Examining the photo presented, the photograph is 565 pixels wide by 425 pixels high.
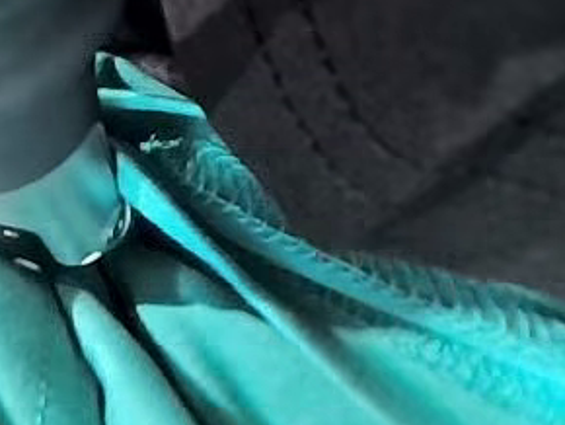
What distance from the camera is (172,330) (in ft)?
0.280

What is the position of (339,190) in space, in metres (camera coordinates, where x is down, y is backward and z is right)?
(-0.003, -0.071, 0.006)

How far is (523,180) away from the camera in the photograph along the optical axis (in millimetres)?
64

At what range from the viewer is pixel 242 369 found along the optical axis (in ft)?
0.275

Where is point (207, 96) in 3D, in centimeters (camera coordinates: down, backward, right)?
(-1.3, -6.9, -0.9)

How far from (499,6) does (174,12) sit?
0.111 ft

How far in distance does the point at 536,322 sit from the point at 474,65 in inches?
1.58

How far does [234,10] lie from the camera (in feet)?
0.215

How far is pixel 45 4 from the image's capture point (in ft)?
0.205

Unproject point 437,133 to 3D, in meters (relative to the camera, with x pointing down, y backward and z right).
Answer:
(-0.008, -0.063, 0.015)

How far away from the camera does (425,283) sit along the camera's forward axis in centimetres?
8.6

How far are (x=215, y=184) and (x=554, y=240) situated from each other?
0.138 feet

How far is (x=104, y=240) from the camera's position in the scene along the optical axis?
0.086 m

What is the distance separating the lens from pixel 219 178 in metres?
0.087

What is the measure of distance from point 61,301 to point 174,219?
0.020 metres

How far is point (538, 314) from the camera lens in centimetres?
8.4

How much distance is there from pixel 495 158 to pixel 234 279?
0.038 metres
